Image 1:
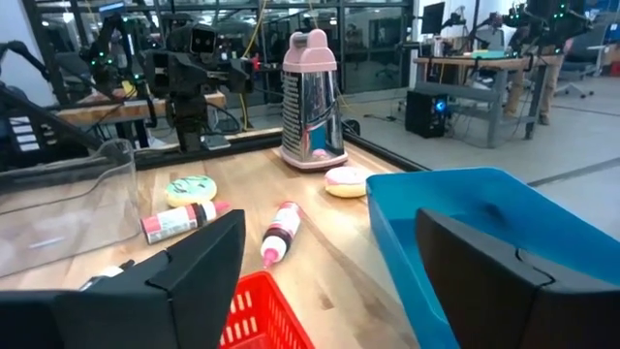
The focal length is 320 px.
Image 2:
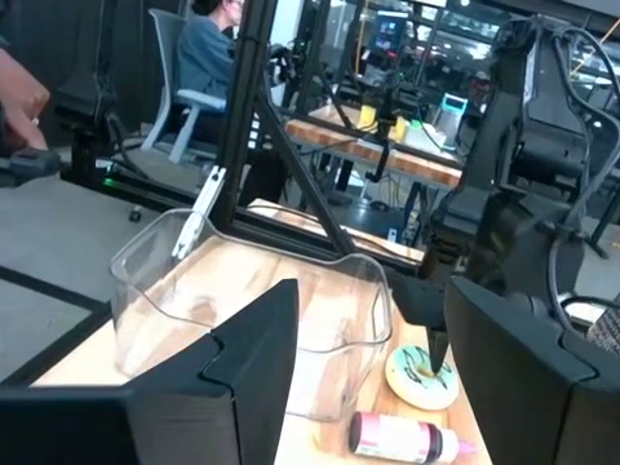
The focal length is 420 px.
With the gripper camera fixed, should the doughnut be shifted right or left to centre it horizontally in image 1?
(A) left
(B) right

B

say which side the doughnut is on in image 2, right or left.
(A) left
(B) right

B

